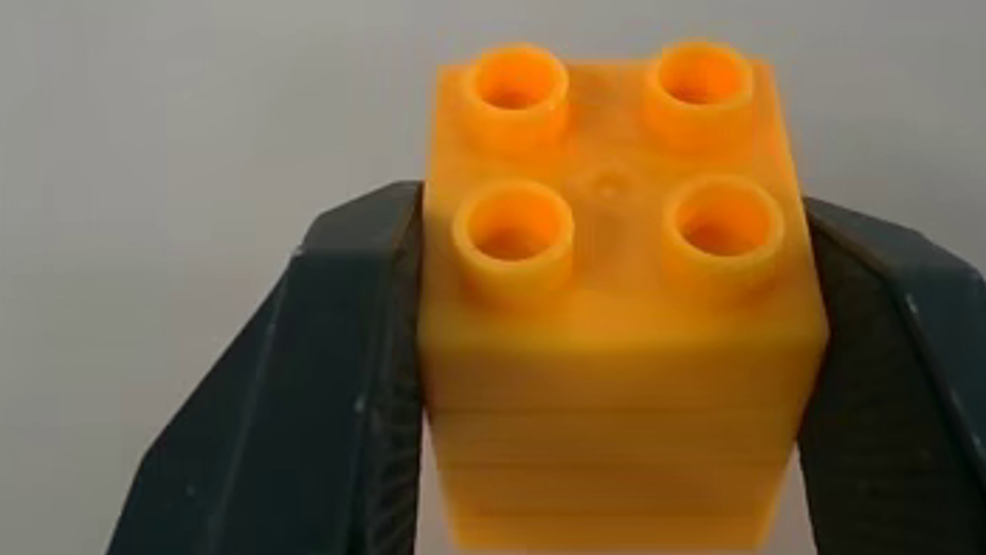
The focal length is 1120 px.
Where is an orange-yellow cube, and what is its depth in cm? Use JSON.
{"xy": [612, 300], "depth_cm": 8.4}
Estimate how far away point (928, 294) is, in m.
0.073
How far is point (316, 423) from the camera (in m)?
0.063
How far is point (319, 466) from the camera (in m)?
0.061
